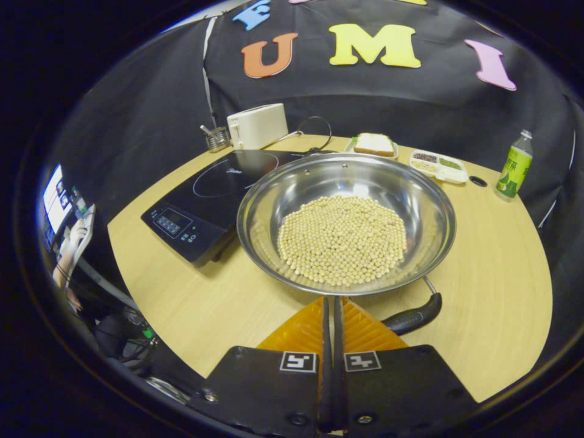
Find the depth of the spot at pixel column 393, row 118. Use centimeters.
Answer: It's about 58.4 cm away.
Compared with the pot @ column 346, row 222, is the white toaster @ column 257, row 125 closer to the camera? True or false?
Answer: false
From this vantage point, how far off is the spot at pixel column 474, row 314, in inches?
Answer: 5.1 in, roughly.
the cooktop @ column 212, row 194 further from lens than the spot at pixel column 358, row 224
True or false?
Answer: true
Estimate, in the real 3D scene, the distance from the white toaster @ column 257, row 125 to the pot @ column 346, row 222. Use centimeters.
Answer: Best guess: 49.4 cm.
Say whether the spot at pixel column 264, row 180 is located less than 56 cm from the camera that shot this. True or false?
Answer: true
